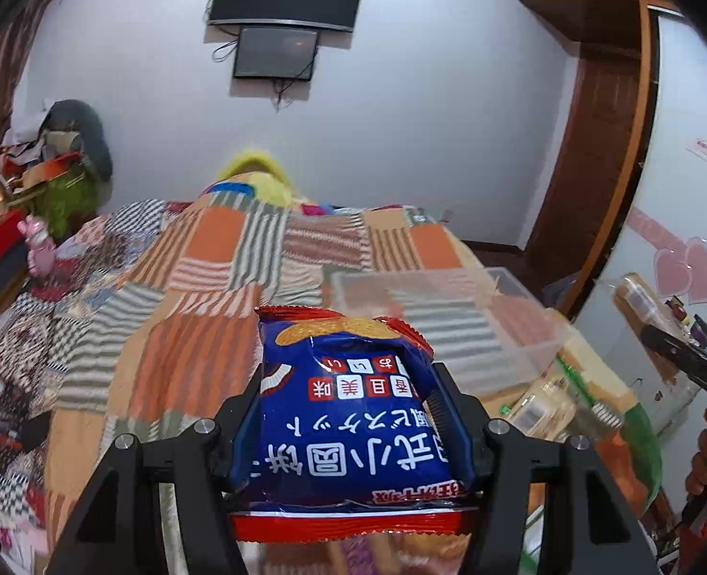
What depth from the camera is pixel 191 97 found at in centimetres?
107.9

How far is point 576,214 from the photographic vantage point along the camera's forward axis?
63.25 inches

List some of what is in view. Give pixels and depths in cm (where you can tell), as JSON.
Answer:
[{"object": "blue snack bag", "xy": [348, 415], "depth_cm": 7.7}, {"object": "patchwork bedspread", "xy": [186, 319], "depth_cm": 37.4}, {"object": "clear plastic box", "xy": [444, 315]}]

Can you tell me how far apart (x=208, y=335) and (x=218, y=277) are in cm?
21.1

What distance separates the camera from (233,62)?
3.269ft

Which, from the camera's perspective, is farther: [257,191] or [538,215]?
[538,215]

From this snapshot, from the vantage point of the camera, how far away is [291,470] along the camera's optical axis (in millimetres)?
66

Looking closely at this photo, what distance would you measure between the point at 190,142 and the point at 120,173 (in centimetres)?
46.2

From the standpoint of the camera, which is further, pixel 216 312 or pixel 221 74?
pixel 221 74

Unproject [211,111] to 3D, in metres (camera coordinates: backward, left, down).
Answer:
(-1.160, 0.716, -0.892)

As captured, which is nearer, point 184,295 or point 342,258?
point 184,295

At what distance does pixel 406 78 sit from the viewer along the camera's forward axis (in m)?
1.299

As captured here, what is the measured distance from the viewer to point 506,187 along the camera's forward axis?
74.16 inches

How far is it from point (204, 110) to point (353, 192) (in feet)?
3.171

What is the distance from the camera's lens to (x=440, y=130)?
1.531 meters

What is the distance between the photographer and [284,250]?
0.590m

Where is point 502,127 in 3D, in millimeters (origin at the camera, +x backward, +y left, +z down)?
(-1581, -998, -1086)
